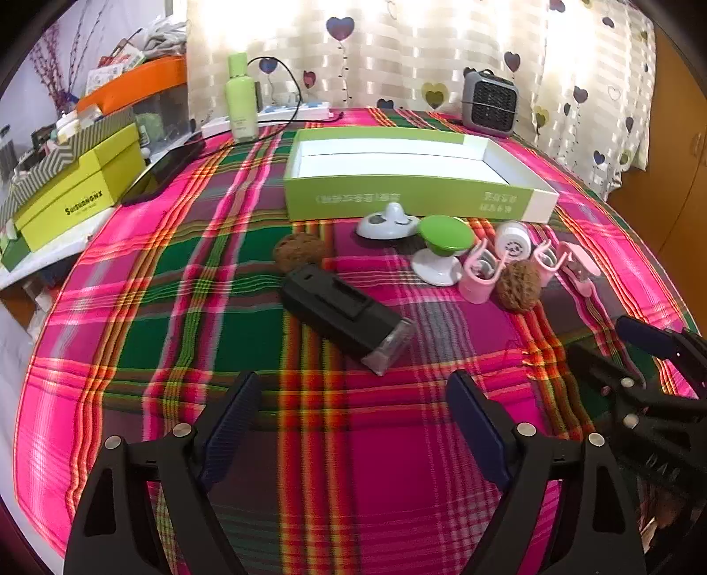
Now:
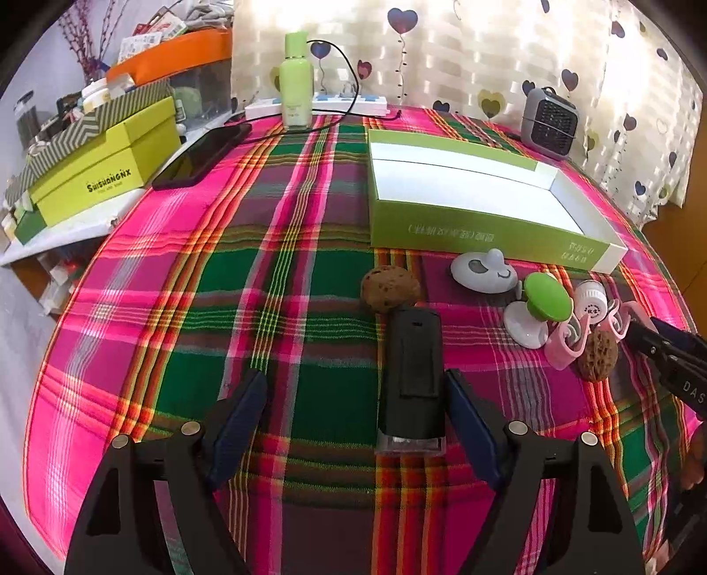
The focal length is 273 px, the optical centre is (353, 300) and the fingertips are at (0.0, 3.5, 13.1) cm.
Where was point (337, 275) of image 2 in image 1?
[260, 246]
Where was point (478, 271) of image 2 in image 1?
[376, 222]
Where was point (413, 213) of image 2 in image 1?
[319, 185]
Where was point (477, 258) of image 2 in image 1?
[378, 214]
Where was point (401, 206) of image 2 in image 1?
[307, 180]
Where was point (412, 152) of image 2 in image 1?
[341, 144]
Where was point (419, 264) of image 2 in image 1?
[331, 230]
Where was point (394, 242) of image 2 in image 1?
[308, 214]
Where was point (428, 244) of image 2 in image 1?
[339, 212]
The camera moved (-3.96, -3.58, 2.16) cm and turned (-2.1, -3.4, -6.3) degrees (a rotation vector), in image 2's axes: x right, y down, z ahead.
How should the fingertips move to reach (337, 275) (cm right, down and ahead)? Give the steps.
In image 1: (260, 246)
Lens distortion: too large to triangulate
Depth by eye ≈ 15.9 cm
Right of the camera = (x - centre x) · depth / focal length = (337 - 353) · 15.9 / 273 = -0.9 cm
Down from the camera = (y - centre y) · depth / focal length = (275 - 300) · 15.9 / 273 = -1.5 cm
From the fingertips = (right, down, depth) - fingertips = (-0.9, -1.5, 15.9) - (0.0, 3.5, 13.1) = (-0.9, -5.0, 2.8) cm
Would closing now pinch that exact spot? no
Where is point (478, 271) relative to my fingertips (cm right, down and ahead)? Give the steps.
In image 1: (376, 222)
Lens distortion: too large to triangulate
Depth by eye ≈ 14.0 cm
Right of the camera ≈ 7.0 cm
Down from the camera ≈ -1.6 cm
From the fingertips = (right, down, depth) - fingertips = (7.0, -1.6, 14.0) - (0.0, 3.5, 13.1) = (7.0, -5.1, 0.9) cm
Would closing now pinch that exact spot? no
